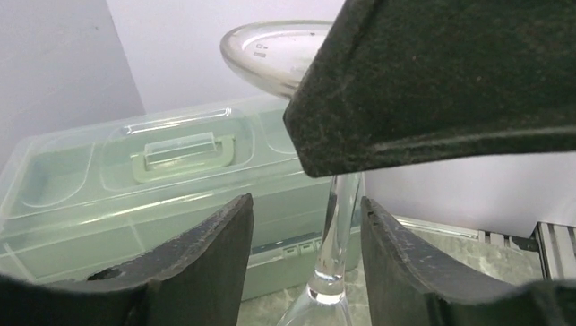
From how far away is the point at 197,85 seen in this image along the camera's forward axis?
667 mm

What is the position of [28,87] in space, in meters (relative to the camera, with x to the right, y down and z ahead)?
(-0.343, -0.100, 0.538)

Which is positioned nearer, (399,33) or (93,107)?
(399,33)

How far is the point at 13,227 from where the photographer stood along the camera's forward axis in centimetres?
39.8

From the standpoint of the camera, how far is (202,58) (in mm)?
629

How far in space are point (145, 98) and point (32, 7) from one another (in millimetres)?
232

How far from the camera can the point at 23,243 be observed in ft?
1.29

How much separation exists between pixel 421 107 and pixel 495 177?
0.61m

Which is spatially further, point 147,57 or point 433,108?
point 147,57

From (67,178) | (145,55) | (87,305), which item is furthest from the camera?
(145,55)

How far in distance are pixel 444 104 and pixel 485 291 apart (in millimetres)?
30

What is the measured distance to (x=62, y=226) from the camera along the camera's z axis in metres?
0.40

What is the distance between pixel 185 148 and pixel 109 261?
147 mm

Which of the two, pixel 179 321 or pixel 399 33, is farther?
pixel 179 321

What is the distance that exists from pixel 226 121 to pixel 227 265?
409 millimetres

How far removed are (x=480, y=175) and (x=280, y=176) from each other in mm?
348

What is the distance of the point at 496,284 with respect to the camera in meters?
0.07

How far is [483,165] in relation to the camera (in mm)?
573

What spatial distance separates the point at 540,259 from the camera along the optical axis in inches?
21.69

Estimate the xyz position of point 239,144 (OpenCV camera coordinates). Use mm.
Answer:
(-56, -22, 467)

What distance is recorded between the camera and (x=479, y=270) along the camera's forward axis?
54.7cm

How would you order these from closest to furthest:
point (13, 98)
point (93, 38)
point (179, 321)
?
point (179, 321) → point (13, 98) → point (93, 38)

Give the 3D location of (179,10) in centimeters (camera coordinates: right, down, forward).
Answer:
(-16.0, -22.8, 58.8)
